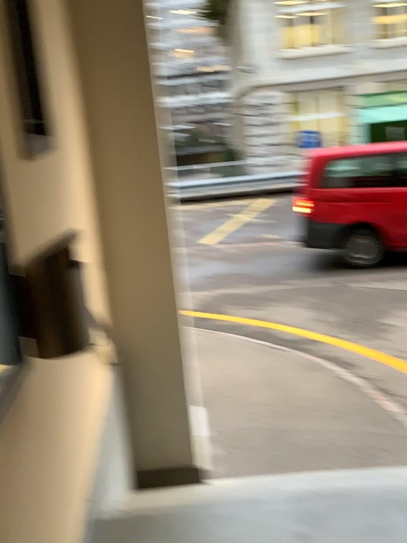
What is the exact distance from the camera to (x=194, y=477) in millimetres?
4825

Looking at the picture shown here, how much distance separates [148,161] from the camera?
4.43 metres

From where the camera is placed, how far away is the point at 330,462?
467cm

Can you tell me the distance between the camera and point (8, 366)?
196cm

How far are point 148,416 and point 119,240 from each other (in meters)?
1.10

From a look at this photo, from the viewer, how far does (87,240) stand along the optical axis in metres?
4.45

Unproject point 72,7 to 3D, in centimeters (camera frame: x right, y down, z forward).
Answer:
(-74, -148, 425)

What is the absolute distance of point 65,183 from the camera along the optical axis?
3.99 m

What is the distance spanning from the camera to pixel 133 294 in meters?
4.59

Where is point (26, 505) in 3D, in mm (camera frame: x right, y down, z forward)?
(-459, 606, 2013)

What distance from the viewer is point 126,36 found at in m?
4.28

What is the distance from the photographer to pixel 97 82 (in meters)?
4.36

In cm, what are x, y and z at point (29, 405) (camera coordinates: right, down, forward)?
(-52, 40, 230)
